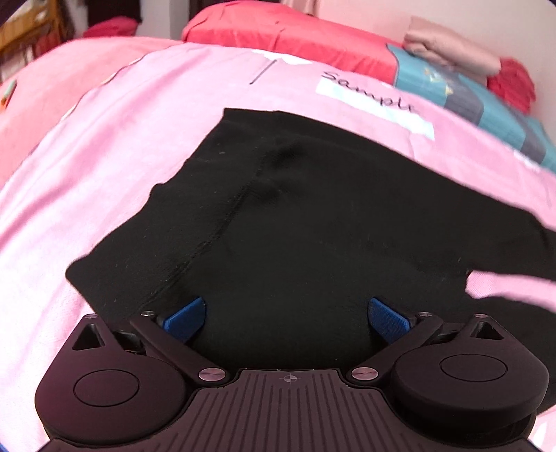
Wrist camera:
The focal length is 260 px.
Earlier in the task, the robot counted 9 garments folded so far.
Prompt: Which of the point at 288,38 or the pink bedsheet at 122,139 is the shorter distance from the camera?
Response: the pink bedsheet

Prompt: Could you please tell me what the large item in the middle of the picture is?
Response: It is a black garment that looks like a long-sleeved top.

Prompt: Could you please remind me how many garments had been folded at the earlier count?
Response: 9 garments

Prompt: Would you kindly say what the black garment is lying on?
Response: The black garment is lying on a pale pink sheet.

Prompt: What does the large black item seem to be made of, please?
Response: Soft fabric

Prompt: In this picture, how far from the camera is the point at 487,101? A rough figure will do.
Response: 70 cm

